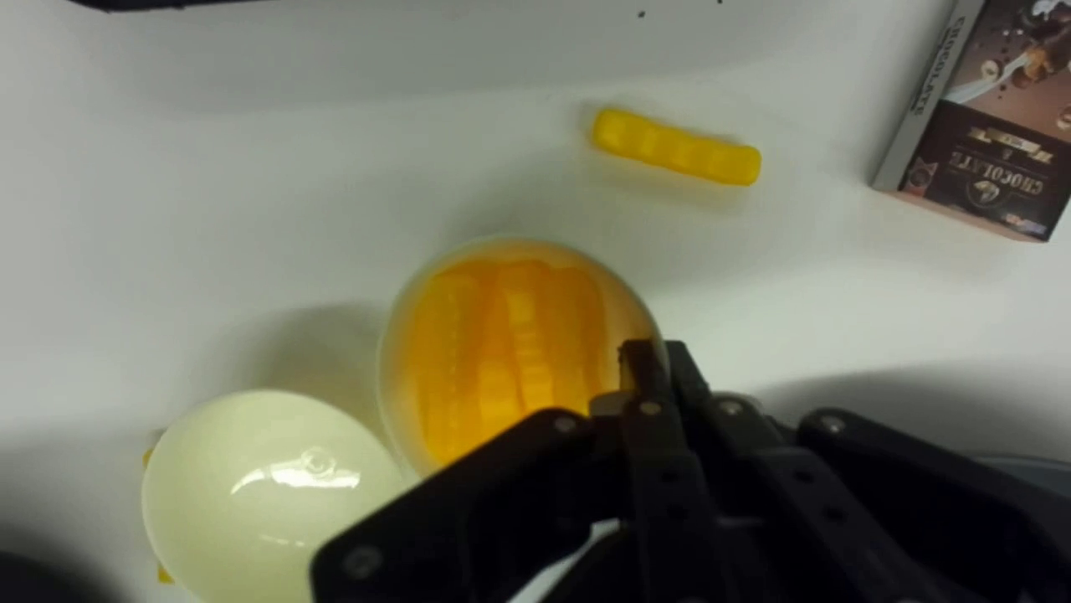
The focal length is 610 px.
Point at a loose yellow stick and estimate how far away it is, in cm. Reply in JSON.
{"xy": [677, 147], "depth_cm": 18.5}
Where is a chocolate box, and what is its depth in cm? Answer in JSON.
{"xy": [987, 126], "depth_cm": 17.4}
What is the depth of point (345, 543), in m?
0.09
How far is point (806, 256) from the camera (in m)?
0.20
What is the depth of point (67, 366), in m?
0.22
